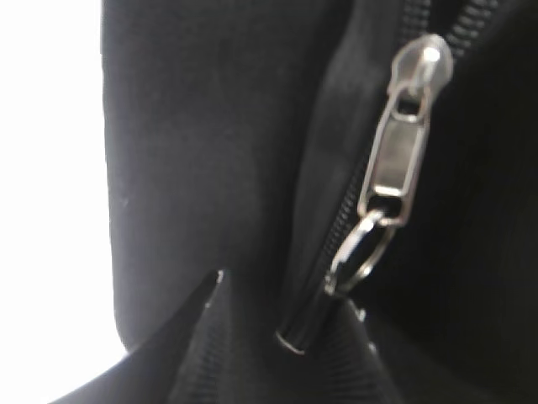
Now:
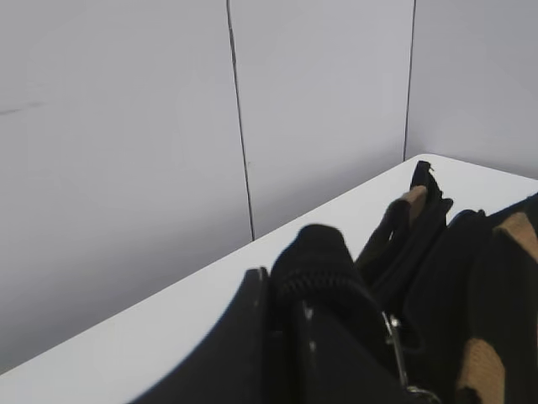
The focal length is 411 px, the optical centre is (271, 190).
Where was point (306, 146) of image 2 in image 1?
out of view
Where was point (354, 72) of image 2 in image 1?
out of view
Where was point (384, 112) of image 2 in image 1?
out of view
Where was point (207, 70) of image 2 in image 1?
out of view
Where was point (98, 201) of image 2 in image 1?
out of view
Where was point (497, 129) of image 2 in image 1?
out of view
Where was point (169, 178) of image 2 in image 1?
out of view
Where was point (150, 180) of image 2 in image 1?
out of view
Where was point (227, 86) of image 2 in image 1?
out of view
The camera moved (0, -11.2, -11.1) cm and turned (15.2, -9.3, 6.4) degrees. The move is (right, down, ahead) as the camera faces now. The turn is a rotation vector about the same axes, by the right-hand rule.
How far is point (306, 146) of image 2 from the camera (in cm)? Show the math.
In image 1: out of view, so can't triangulate
Estimated depth ≈ 82.7 cm
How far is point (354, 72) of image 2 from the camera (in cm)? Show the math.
In image 1: out of view, so can't triangulate
Estimated depth ≈ 85.9 cm
